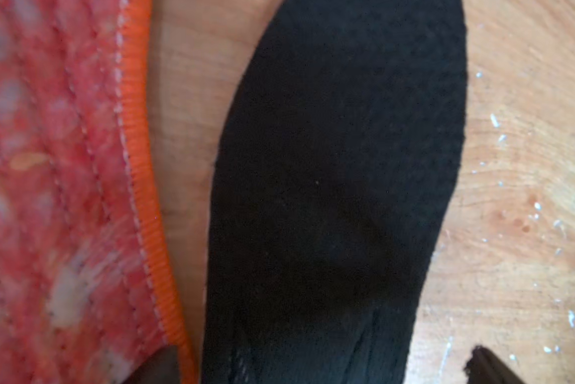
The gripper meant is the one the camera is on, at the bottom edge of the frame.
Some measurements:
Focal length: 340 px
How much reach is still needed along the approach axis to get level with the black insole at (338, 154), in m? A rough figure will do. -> Close to 0.03 m.
